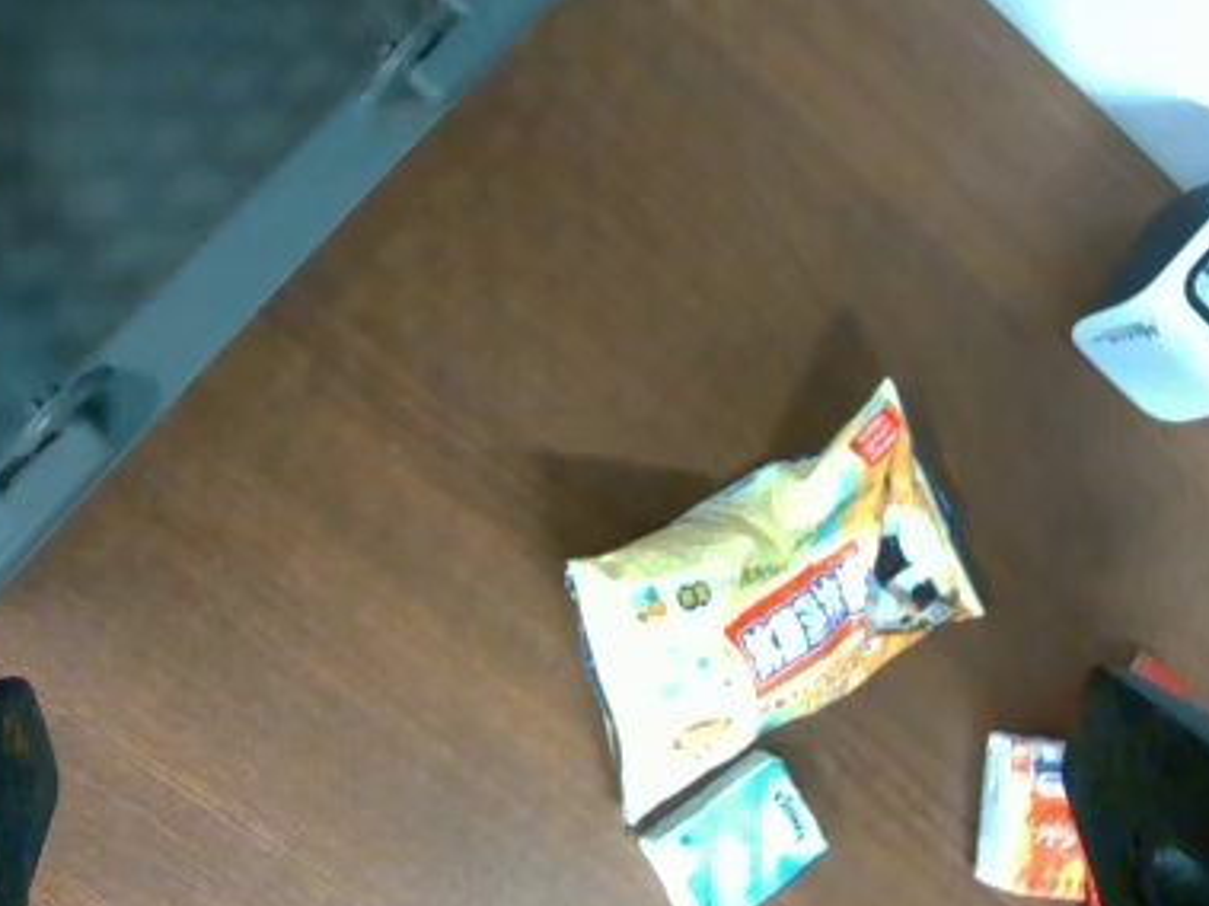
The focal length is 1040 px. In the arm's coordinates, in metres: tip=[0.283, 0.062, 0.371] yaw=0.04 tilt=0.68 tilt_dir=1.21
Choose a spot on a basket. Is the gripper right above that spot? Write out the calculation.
Basket: pixel (7, 49)
Going straight down, the gripper lands at: (306, 571)
Gap right in the picture ~ -0.132 m
Gap up in the picture ~ 0.213 m
Picture right, in the arm's axes = (cos(yaw), sin(yaw)) = (cos(0.04), sin(0.04)) = (0.999, 0.040)
Picture up, in the arm's axes = (-sin(yaw), cos(yaw)) = (-0.040, 0.999)
Move = gap right * picture right + gap up * picture up = -0.132 * (0.999, 0.040) + 0.213 * (-0.040, 0.999) = (-0.140, 0.208) m
New position = tip + move = (0.283, 0.062) + (-0.140, 0.208) = (0.143, 0.270) m
Distance to move = sqrt((-0.140)**2 + 0.208**2) = 0.251 m
Lined up (within 0.02 m)? 0.251 >= 0.02, so no
